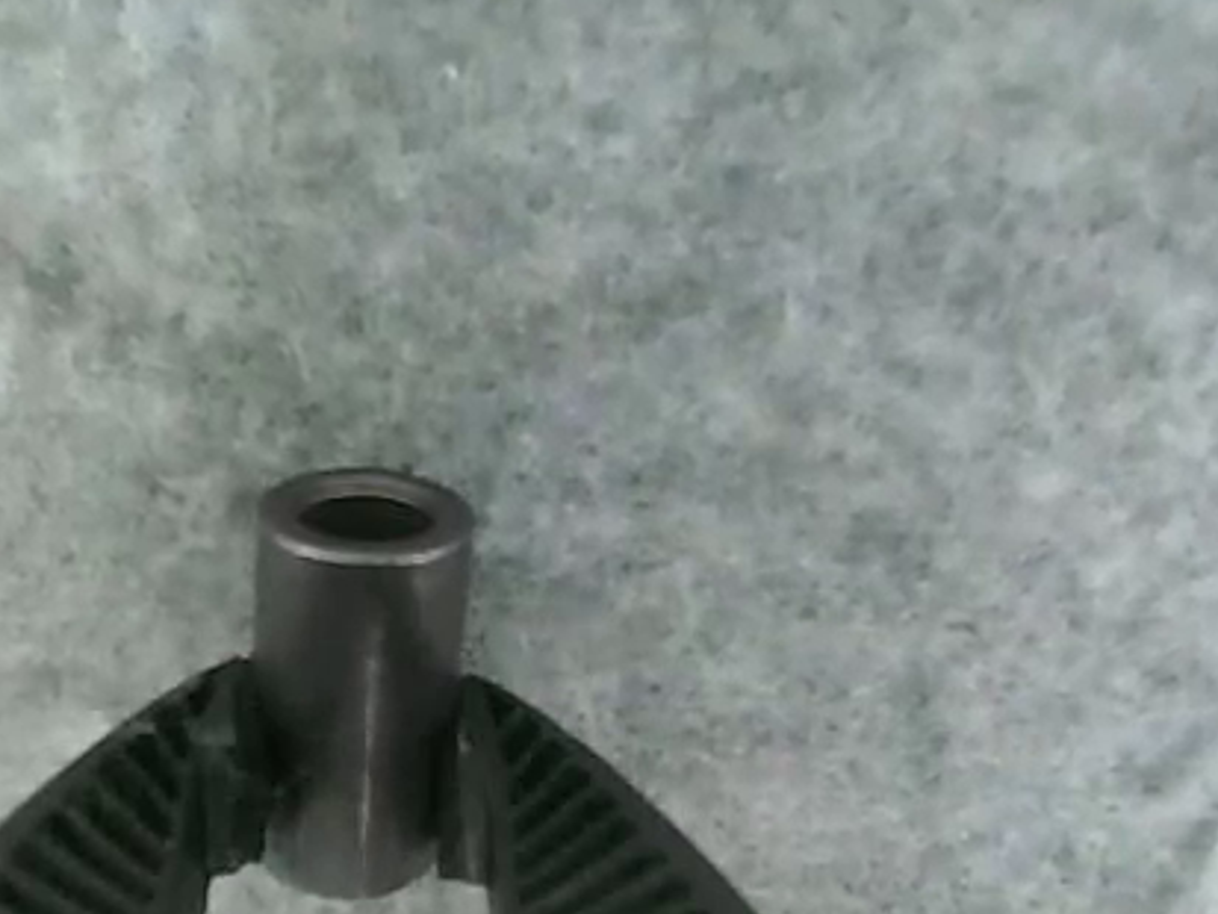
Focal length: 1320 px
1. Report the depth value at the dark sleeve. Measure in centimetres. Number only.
11.1
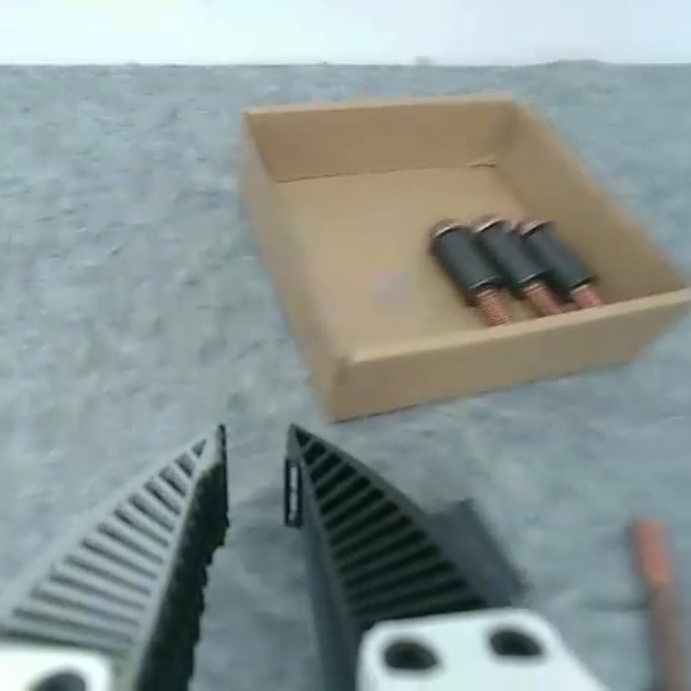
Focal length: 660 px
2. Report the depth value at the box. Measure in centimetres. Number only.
27.2
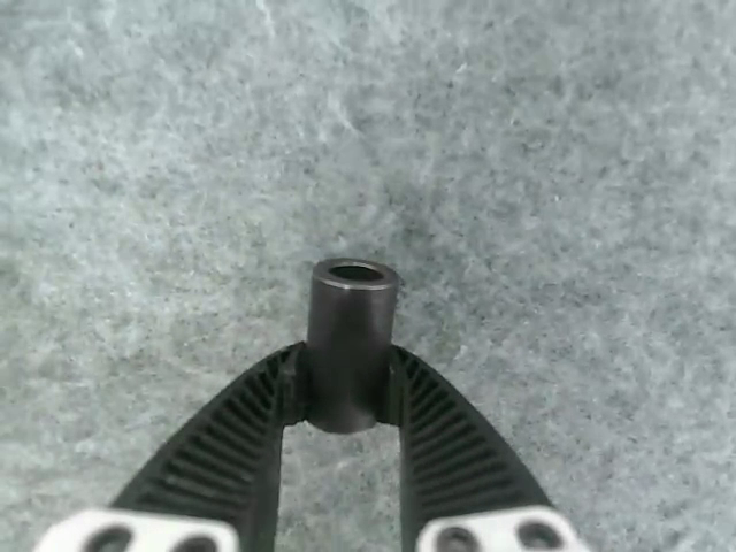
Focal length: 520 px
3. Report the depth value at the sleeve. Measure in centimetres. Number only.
11.3
